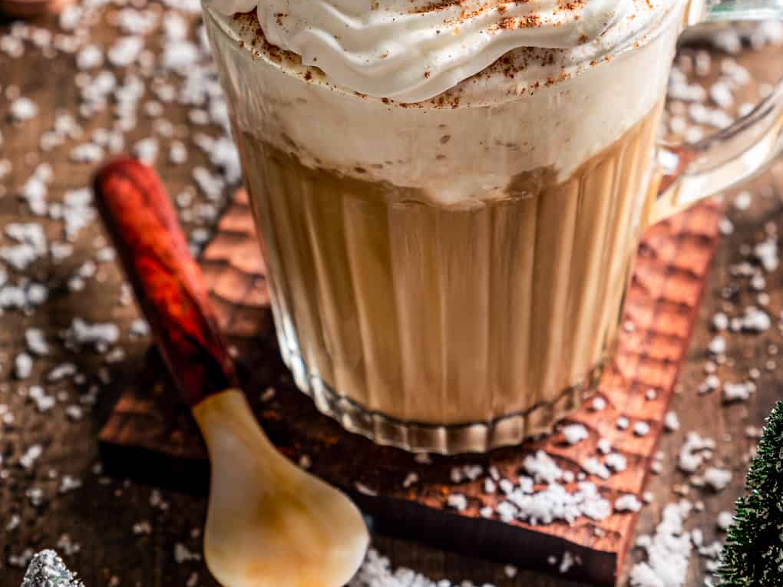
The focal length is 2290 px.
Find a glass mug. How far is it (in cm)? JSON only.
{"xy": [493, 215], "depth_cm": 42.3}
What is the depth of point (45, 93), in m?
0.567
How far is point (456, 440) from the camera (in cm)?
47.2
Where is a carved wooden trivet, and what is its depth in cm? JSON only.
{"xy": [447, 483], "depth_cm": 46.7}
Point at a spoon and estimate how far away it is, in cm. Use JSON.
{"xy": [247, 475], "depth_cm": 46.3}
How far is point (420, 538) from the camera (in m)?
0.467
